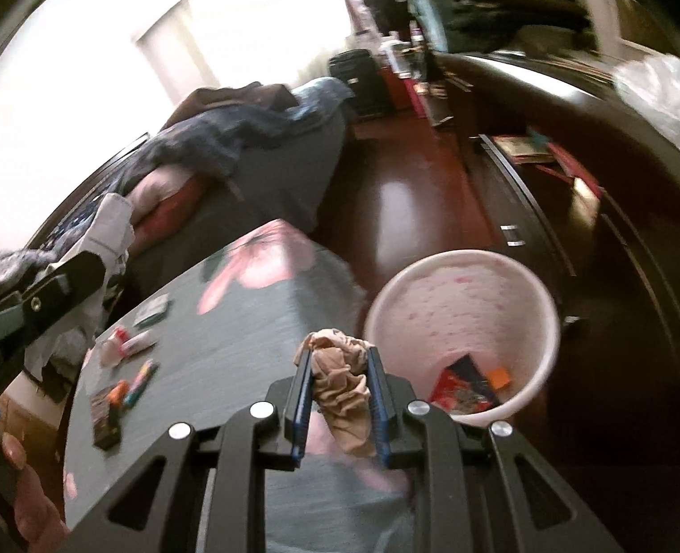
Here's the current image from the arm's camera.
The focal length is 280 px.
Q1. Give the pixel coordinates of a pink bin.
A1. (462, 303)

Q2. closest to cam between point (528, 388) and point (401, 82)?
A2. Point (528, 388), by the look of it.

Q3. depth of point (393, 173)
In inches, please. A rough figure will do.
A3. The depth is 59 in.

